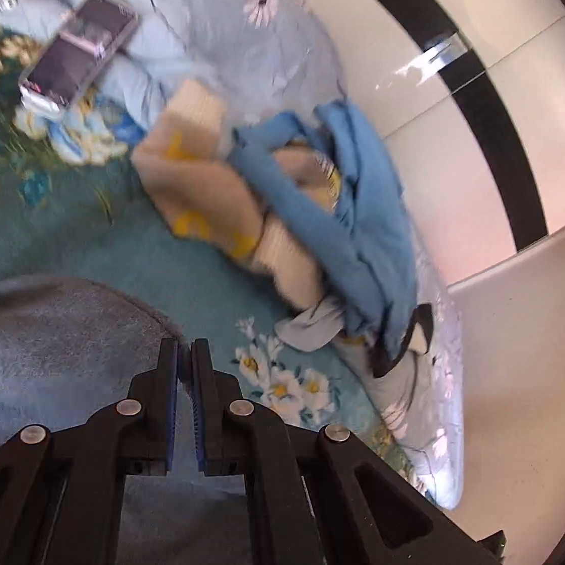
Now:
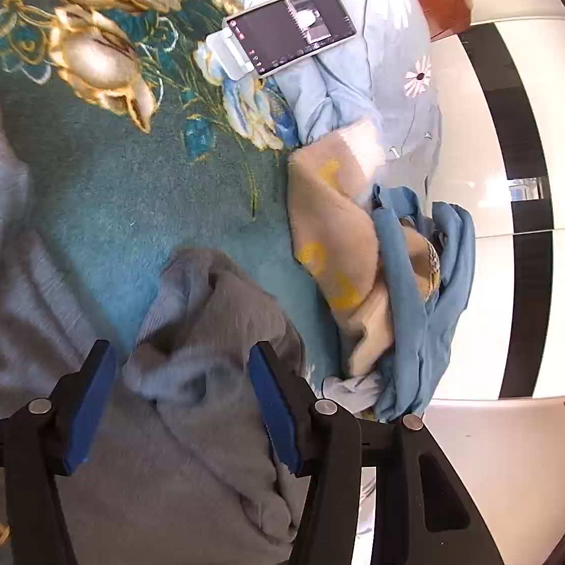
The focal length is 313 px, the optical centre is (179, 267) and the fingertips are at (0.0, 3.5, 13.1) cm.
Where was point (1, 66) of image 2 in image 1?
out of view
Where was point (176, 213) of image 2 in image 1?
[35, 256]
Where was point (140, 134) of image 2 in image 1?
out of view
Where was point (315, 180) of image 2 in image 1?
[158, 162]
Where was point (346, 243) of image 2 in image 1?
[213, 199]
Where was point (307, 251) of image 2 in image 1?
[181, 223]
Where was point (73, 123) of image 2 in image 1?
out of view
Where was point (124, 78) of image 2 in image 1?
out of view
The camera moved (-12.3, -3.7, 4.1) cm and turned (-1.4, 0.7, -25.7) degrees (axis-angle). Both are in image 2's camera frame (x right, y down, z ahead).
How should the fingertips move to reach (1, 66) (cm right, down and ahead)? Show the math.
Same point in image 1: out of view, so can't triangulate
Depth: about 15.3 cm
Right of the camera: about -12.0 cm
Down from the camera: about -13.7 cm
From the fingertips = (right, down, depth) - fingertips = (-12.0, -13.7, 15.3) - (0.0, 3.5, 13.1) = (-12.0, -17.2, 2.2) cm
Between the fingers? no
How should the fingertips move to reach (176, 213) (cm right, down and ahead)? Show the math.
Same point in image 1: (35, 256)
Lens distortion: too large to triangulate
Depth: about 23.8 cm
Right of the camera = (x - centre x) * depth / focal length = (176 - 179) * 23.8 / 313 = -0.2 cm
Down from the camera = (y - centre y) * depth / focal length = (213 - 267) * 23.8 / 313 = -4.1 cm
From the fingertips = (right, down, depth) - fingertips = (-0.2, -4.1, 23.8) - (0.0, 3.5, 13.1) = (-0.2, -7.6, 10.7) cm
Between the fingers? no
